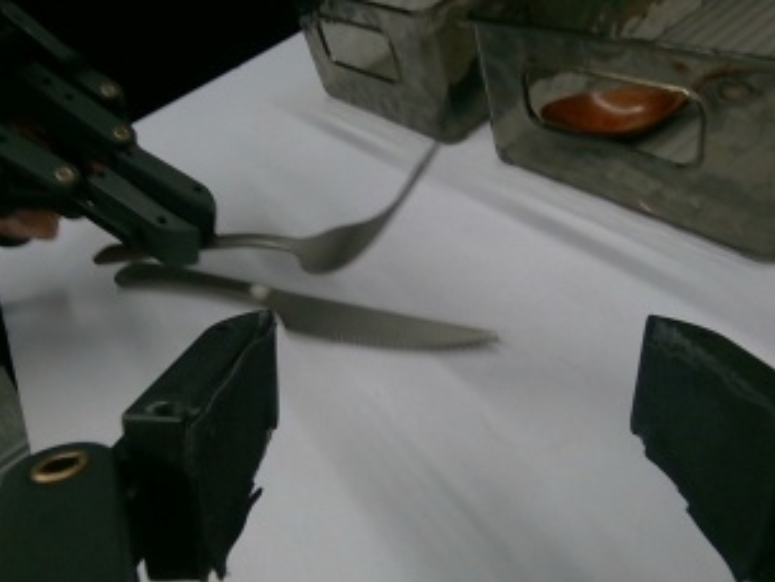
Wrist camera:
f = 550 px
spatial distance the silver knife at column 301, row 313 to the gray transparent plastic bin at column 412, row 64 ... 15.0cm
